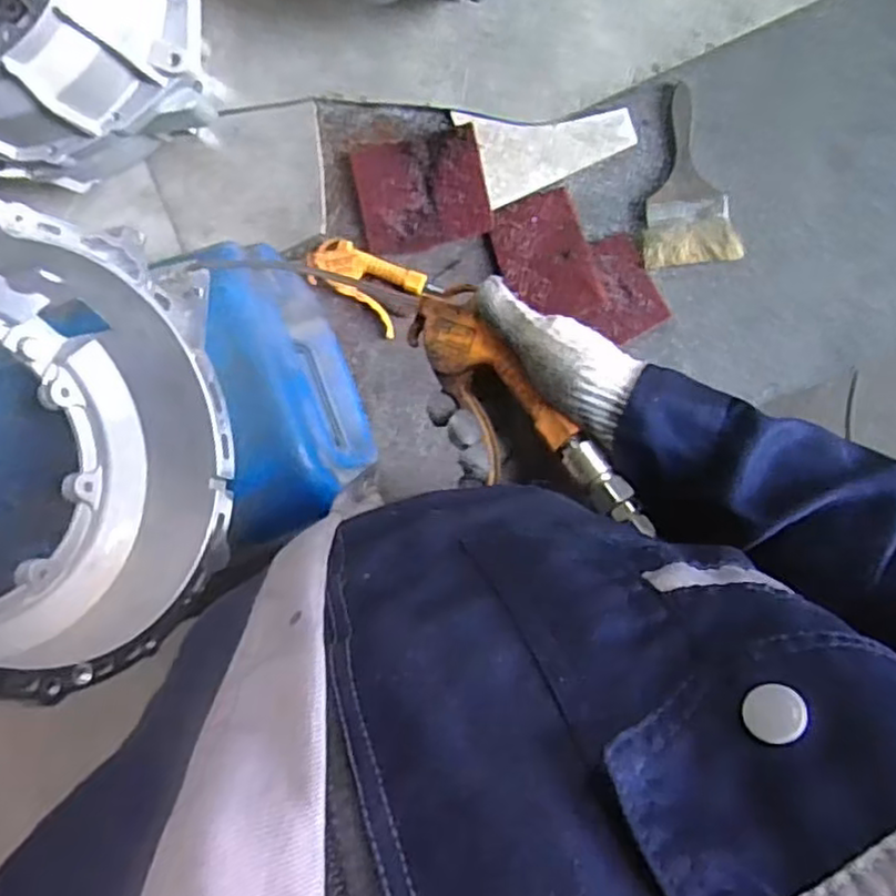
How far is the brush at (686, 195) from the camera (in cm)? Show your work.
Edges: (676, 84), (697, 265)
True size across the view ~ 20.8 cm
Size in pixels = sqrt((697 - 676)**2 + (265 - 84)**2) = 182 px
Focal length ~ 750 px
Distance from the camera = focal length * true size / size in pixels = 750 * 20.8 / 182 = 85.7 cm
